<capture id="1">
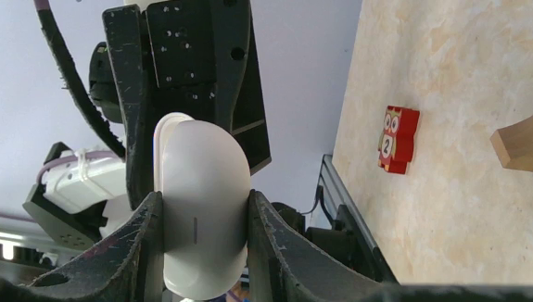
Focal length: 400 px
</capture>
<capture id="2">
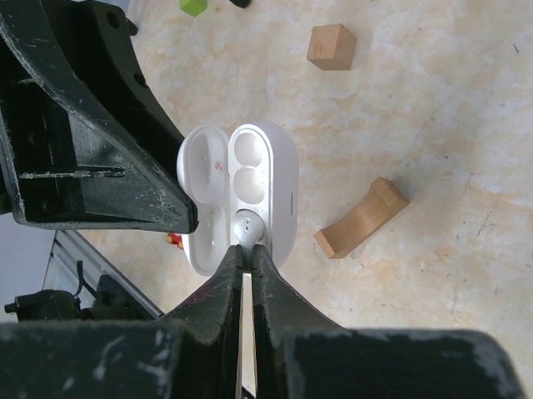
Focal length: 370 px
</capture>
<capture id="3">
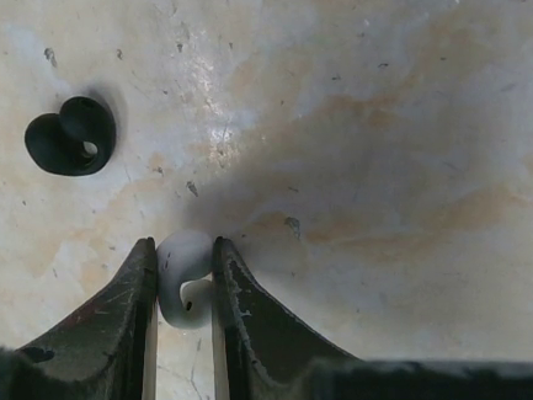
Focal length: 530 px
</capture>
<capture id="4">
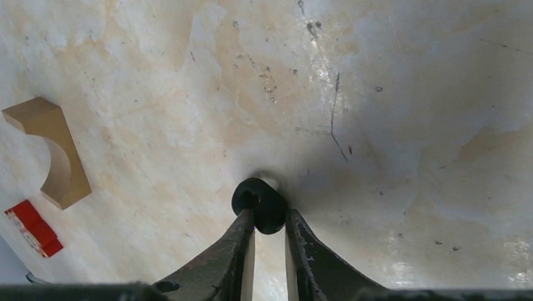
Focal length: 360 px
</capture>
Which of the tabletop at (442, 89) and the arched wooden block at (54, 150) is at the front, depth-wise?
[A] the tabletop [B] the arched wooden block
A
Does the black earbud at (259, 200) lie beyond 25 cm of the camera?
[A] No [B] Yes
A
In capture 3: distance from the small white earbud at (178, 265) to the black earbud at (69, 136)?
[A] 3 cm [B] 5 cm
B
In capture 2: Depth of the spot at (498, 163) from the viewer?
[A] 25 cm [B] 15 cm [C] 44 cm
A
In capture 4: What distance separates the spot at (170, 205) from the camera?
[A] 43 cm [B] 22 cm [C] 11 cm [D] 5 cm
B
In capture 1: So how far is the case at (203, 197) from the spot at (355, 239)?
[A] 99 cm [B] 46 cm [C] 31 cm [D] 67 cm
B
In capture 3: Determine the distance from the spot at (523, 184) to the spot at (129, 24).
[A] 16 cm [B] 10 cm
B
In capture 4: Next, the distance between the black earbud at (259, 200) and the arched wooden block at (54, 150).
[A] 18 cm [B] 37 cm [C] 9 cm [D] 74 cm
A
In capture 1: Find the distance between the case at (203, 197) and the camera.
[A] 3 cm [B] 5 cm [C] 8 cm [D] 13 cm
D
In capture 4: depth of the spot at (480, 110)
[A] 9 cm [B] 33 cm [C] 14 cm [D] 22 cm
A
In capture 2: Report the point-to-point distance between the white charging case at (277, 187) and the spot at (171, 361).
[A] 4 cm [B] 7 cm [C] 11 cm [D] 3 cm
C
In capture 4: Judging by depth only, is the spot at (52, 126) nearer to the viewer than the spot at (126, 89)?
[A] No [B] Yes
A
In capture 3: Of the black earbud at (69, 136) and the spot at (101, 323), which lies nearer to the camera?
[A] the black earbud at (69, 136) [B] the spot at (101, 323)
B
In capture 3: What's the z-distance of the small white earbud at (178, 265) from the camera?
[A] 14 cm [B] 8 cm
A
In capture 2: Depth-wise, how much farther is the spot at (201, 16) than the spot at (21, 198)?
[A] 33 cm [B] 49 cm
A
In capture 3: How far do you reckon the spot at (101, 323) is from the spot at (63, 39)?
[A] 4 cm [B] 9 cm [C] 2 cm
B
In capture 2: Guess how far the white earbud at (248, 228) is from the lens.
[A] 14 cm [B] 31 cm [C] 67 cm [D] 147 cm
A
